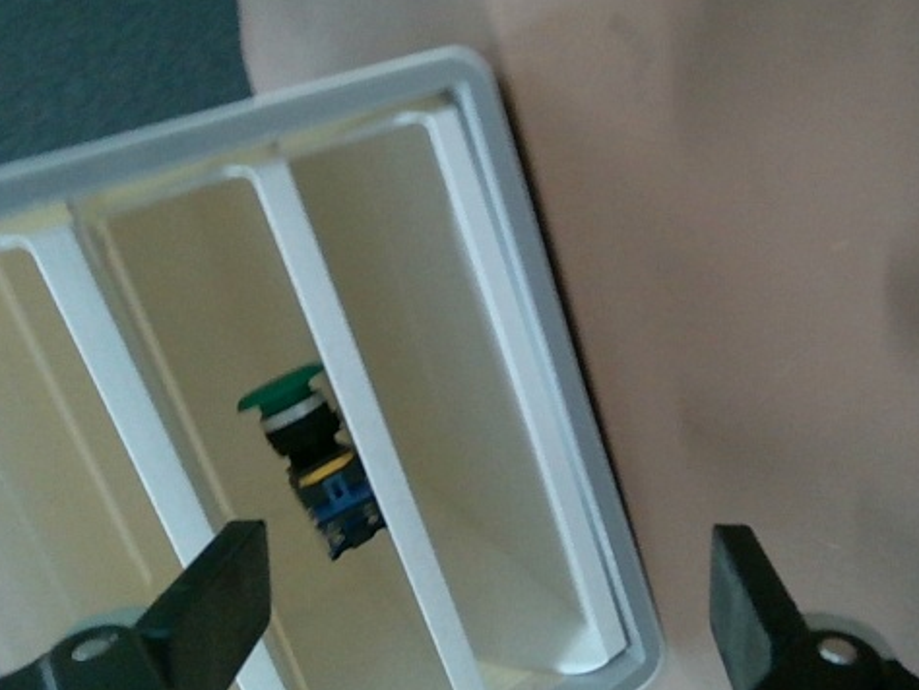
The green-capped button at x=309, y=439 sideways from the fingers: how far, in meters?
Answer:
0.087m to the left.
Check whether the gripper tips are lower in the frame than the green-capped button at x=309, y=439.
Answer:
Yes.
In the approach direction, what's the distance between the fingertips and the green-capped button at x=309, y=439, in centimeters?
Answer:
15.4cm.
